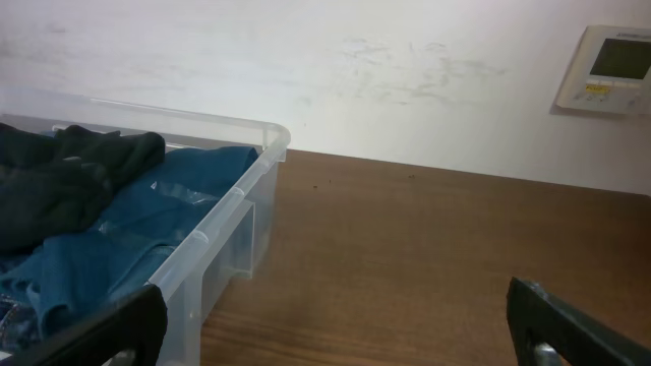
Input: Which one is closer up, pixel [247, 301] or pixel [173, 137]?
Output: pixel [247, 301]
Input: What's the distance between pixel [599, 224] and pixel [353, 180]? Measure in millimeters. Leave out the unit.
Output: 390
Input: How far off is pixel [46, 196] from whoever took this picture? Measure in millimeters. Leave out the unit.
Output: 223
